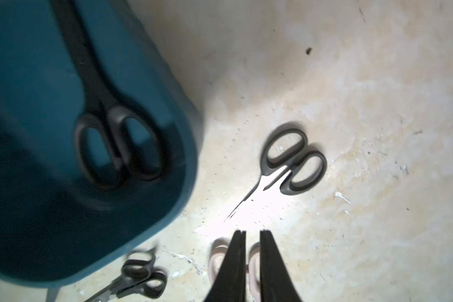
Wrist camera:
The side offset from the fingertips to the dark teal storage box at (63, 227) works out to 146mm to the left.
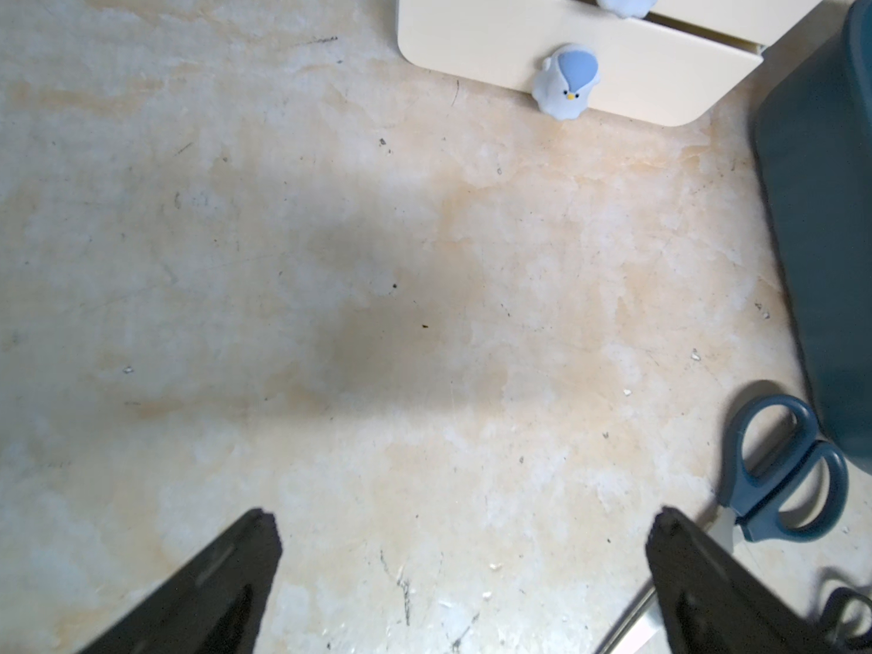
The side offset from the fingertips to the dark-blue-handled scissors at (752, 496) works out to 136mm to the right.
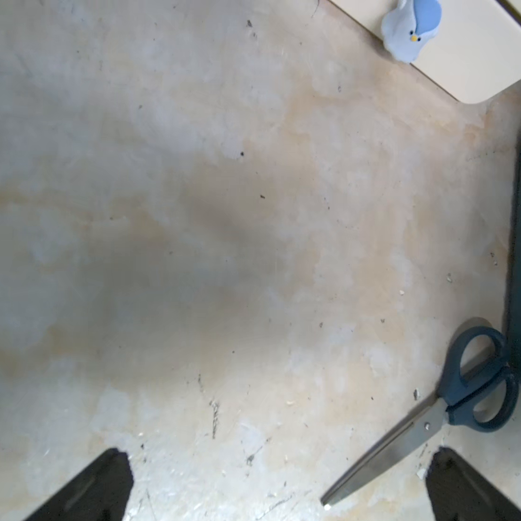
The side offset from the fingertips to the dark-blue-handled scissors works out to 114mm to the right.
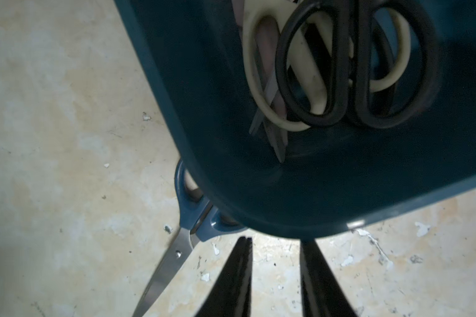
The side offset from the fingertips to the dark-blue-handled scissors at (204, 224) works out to 49mm to the left.
